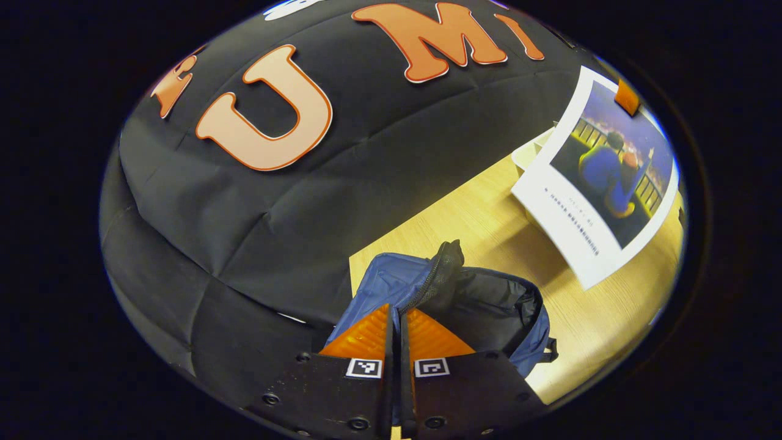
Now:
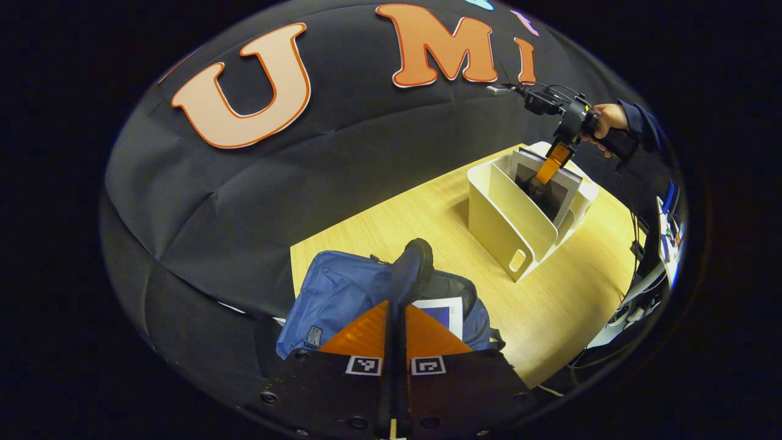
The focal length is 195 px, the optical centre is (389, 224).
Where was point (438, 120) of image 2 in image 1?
[468, 109]
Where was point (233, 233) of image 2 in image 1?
[289, 247]
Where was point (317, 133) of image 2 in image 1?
[352, 143]
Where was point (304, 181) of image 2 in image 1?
[351, 191]
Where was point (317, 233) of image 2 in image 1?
[374, 241]
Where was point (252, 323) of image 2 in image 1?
[310, 332]
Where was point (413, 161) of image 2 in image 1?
[457, 155]
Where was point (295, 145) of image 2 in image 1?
[333, 157]
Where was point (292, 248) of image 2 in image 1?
[351, 258]
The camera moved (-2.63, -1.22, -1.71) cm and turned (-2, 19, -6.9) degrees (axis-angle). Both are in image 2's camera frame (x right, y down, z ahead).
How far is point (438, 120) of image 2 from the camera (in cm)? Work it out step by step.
Match in image 1: (468, 109)
Lens distortion: too large to triangulate
Estimated depth ~ 46.9 cm
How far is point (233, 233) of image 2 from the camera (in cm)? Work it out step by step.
Match in image 1: (289, 247)
Lens distortion: too large to triangulate
Estimated depth ~ 44.0 cm
